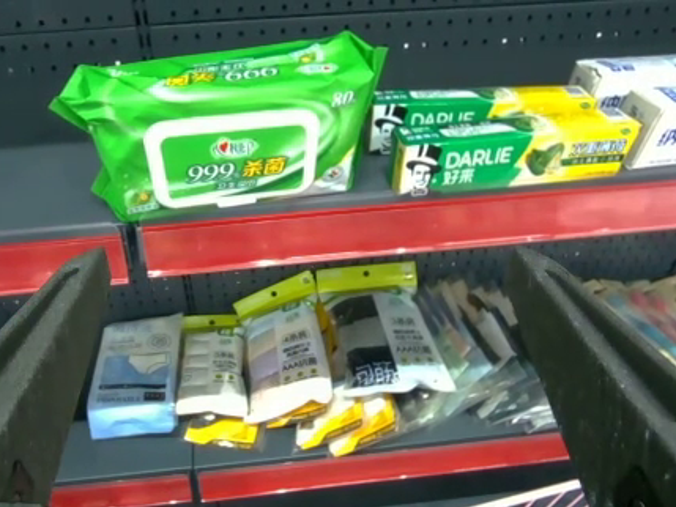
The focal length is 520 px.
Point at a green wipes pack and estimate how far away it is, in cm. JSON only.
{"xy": [222, 128], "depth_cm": 32.3}
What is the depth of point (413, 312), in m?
0.76
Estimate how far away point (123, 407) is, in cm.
71.8
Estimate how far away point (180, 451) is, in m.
0.71
